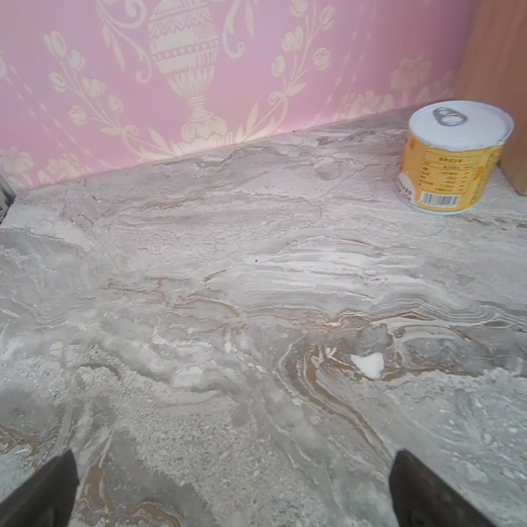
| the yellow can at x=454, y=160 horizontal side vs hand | right |
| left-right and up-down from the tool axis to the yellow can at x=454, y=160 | right by 181 millimeters / up by 54 millimeters |
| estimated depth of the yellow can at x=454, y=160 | 259 millimeters |
